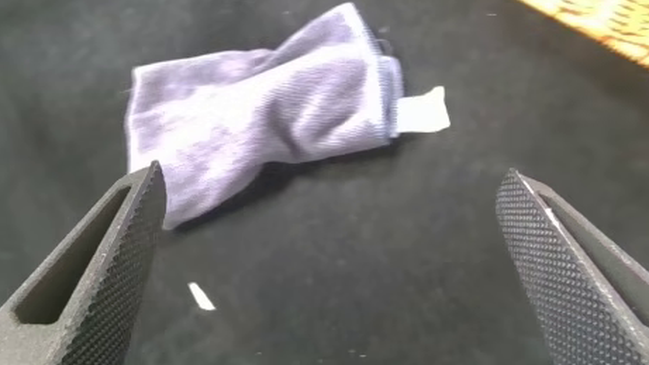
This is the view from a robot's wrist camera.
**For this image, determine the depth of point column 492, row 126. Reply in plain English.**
It's roughly 270 mm from the lens.

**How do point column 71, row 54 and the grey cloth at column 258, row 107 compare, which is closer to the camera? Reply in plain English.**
The grey cloth at column 258, row 107, I think.

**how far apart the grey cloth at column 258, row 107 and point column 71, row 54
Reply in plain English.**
Roughly 206 mm.

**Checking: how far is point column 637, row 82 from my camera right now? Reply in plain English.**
Its depth is about 267 mm.

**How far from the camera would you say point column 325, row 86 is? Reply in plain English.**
Maybe 265 mm.

